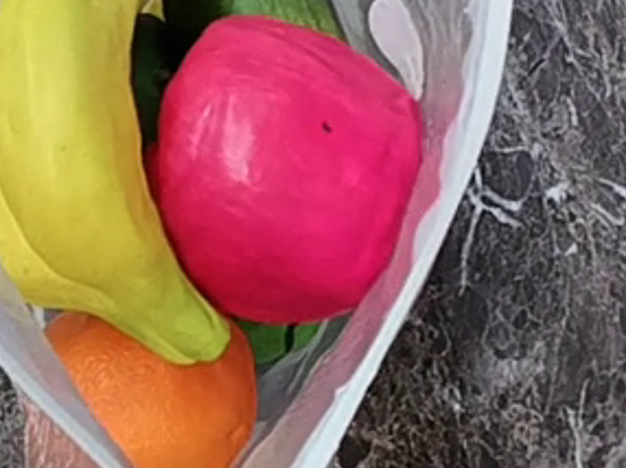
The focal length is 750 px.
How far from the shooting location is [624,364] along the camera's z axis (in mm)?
384

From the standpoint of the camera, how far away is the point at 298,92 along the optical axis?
0.155 meters

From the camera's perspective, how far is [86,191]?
143mm

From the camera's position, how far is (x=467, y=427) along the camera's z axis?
356 mm

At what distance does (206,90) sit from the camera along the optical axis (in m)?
0.154

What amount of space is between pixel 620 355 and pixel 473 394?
92 mm

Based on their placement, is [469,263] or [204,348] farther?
[469,263]

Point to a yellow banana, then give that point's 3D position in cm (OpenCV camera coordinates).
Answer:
(66, 114), at (-4.8, -2.3, 13.9)

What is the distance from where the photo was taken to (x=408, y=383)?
351 mm

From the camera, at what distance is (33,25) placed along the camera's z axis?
14.0cm

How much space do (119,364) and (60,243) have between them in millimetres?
36

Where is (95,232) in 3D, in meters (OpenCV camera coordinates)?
(-0.044, 0.000, 0.147)

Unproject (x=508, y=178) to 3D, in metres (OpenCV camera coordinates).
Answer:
(0.101, -0.027, 0.377)

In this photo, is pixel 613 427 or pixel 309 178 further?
pixel 613 427

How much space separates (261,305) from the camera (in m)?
0.166

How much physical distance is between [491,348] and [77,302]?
0.253m

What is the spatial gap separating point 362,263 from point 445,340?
8.25 inches
